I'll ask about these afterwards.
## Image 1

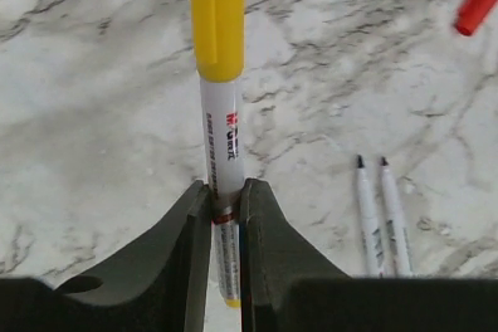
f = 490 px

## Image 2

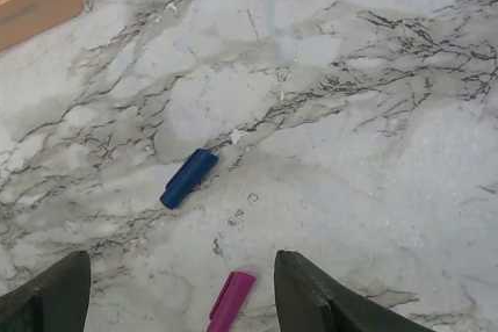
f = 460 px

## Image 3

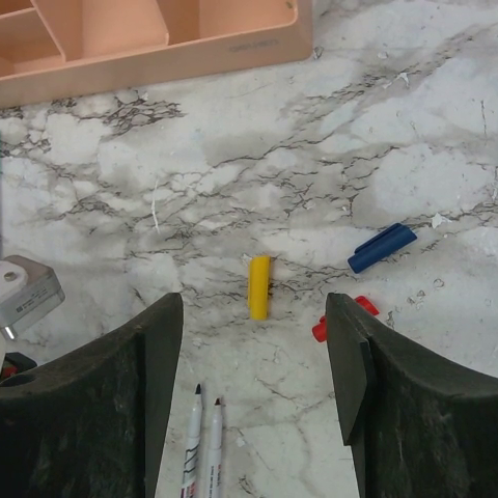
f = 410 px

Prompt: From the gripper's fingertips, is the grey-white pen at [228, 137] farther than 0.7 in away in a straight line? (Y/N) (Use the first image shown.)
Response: Y

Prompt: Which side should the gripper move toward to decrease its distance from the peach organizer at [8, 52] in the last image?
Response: Left

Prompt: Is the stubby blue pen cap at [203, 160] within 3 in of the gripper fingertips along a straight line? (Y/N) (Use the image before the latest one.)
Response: N

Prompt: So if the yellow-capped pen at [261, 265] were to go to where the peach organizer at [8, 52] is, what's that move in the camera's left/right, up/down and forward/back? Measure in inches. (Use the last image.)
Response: Left 7.6 in, then up 6.3 in, then forward 1.6 in

